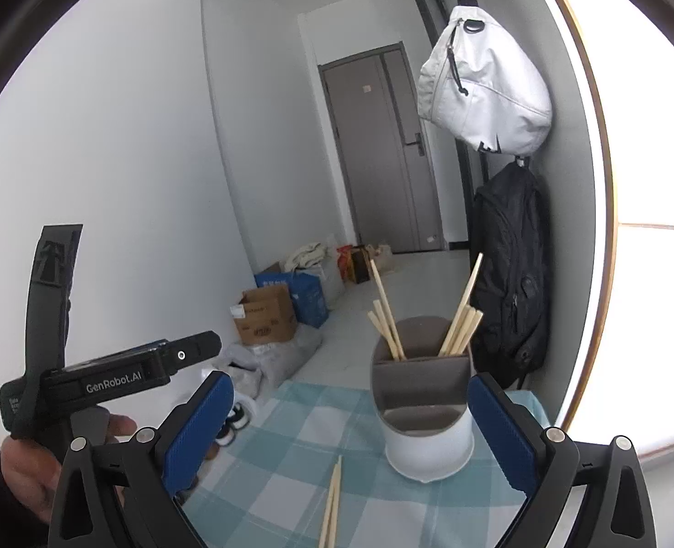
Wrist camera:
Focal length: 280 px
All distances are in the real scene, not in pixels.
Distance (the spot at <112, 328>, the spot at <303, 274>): 42.1 inches
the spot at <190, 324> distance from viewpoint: 43.9 inches
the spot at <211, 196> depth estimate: 49.8 inches
